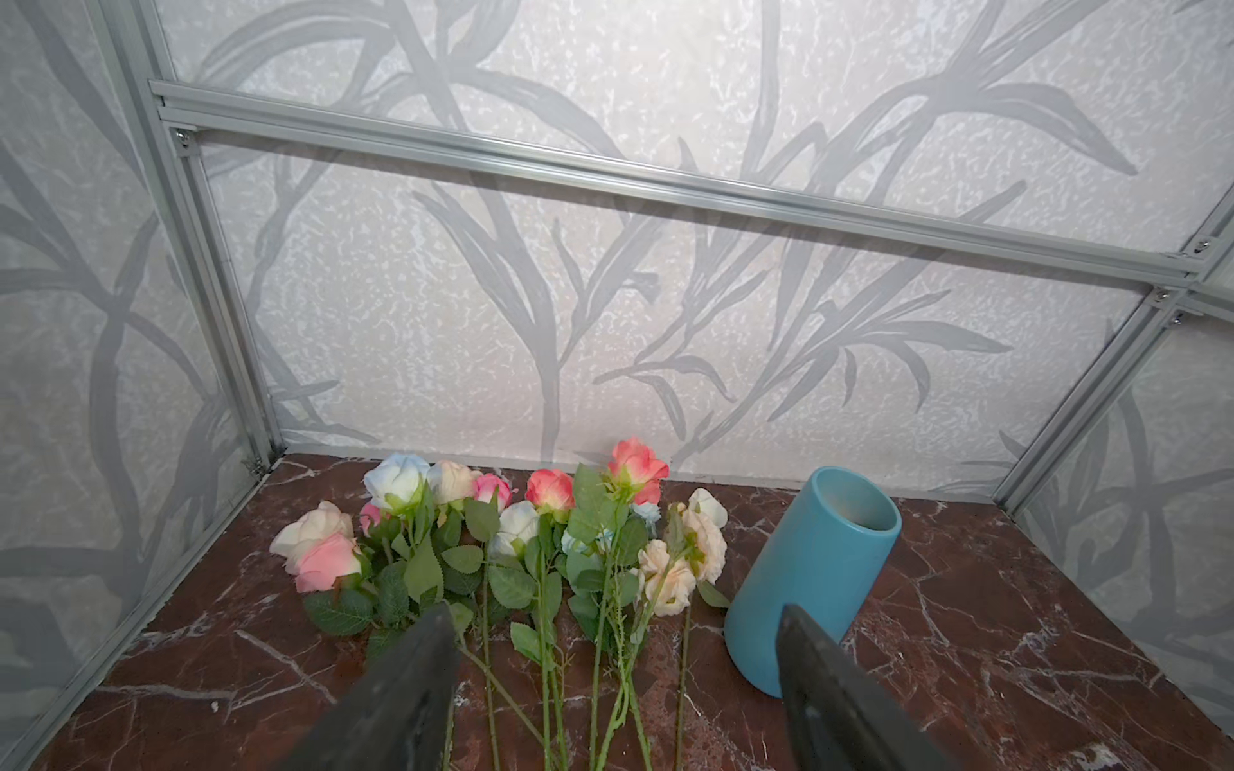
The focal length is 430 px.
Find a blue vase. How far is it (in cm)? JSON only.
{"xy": [820, 560], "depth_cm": 35.1}
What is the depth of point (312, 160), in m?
0.459
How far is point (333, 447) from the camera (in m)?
0.626
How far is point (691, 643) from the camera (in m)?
0.465
